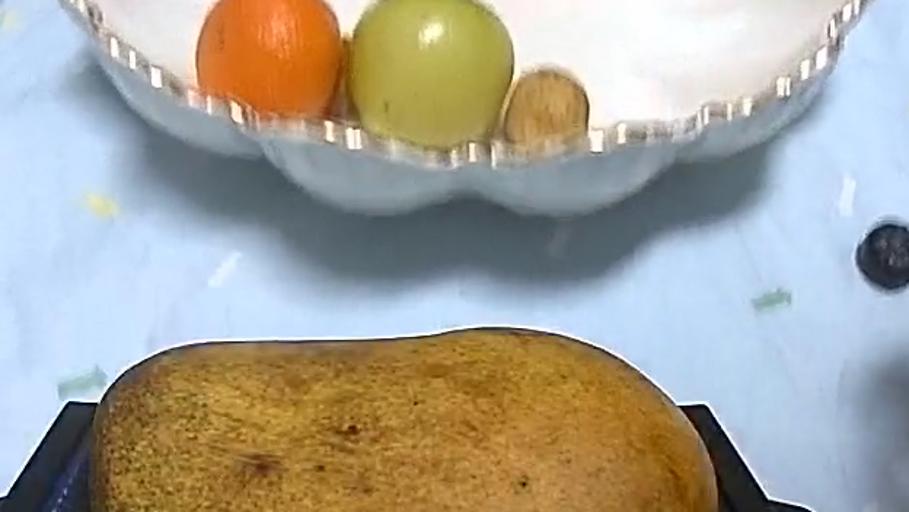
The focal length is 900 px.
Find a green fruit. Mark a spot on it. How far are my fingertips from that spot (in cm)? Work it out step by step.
Where the fingertips would meet: pixel (384, 418), depth ~ 13.1 cm
Green fruit: pixel (431, 64), depth ~ 24.1 cm
Ahead = object depth - fingertip depth = 24.1 - 13.1 = 11.0 cm
Right of the fingertips ~ 1.3 cm
Down from the fingertips ~ -6.7 cm
Total distance = sqrt(ahead**2 + right**2 + down**2) = sqrt(11.0**2 + 1.3**2 + (-6.7)**2) = 12.9 cm
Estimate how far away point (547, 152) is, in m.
0.19
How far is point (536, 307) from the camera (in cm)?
24.0
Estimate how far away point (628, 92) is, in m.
0.28
